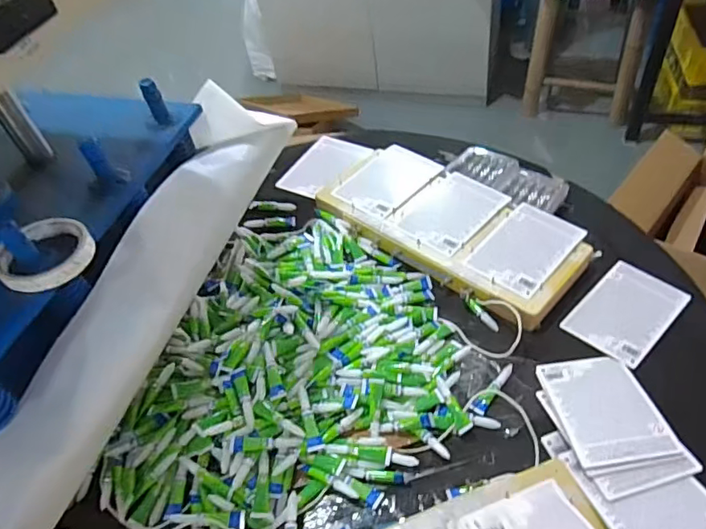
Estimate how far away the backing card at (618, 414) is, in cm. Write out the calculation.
Edges: (537, 368), (681, 451)
Actual size ≈ 20.4 cm
Size in the image = √((681 - 537)² + (451 - 368)²) = 166 px
Focal length ≈ 530 px
Distance = focal length × actual size / size in the image = 530 × 20.4 / 166 = 65.1 cm
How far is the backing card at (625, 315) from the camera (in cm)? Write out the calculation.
Edges: (653, 275), (594, 349)
Actual size ≈ 13.5 cm
Size in the image = √((653 - 594)² + (349 - 275)²) = 95 px
Distance = focal length × actual size / size in the image = 530 × 13.5 / 95 = 75.3 cm
